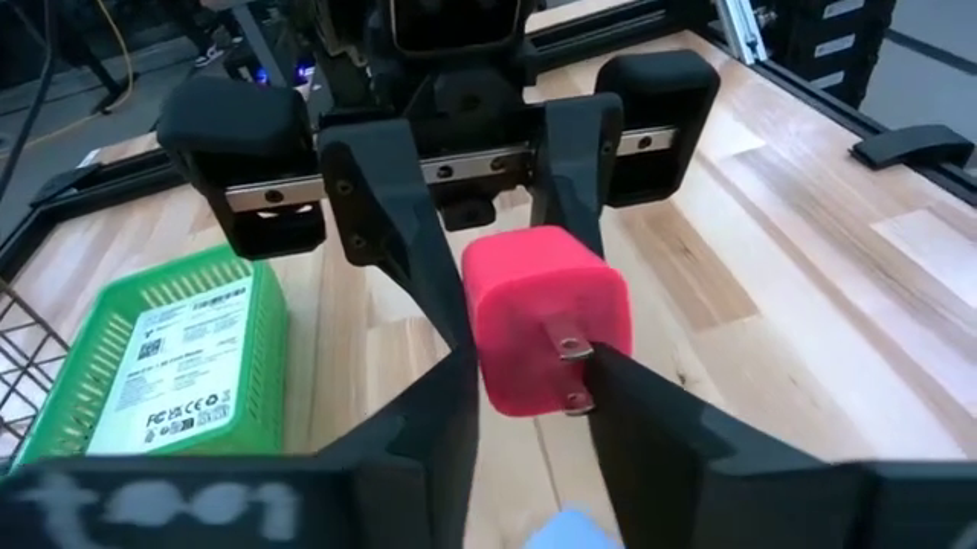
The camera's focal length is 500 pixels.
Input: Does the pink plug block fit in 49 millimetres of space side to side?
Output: Yes.
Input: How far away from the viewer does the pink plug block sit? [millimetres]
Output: 103 millimetres.
